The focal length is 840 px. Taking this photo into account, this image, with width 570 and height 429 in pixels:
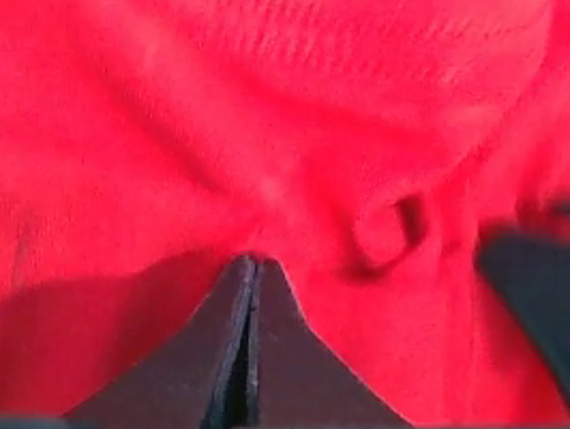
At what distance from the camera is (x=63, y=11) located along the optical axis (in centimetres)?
12.4

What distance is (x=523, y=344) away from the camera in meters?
0.20

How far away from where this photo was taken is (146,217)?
137 mm

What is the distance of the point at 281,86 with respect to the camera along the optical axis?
14.6 cm

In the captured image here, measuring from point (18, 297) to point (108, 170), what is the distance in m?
0.02

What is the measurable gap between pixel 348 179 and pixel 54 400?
6.4cm

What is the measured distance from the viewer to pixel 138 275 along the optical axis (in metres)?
0.14

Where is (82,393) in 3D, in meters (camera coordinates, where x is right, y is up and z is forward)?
(-0.033, -0.029, 0.137)

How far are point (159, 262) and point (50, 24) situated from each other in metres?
0.04

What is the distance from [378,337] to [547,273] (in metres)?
0.04

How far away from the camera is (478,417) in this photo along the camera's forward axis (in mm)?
195

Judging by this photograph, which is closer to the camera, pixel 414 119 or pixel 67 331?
pixel 67 331

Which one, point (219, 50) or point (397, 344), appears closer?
point (219, 50)

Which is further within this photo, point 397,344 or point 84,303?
point 397,344

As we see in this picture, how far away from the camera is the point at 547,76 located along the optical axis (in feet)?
0.59

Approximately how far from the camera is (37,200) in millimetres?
127

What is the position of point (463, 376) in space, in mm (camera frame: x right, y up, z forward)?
(40, -36, 187)

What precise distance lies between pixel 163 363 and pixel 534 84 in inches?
4.61

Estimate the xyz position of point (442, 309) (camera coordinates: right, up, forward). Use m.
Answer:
(0.033, -0.020, 0.177)

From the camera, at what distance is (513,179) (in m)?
0.18

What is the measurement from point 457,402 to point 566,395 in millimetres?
24
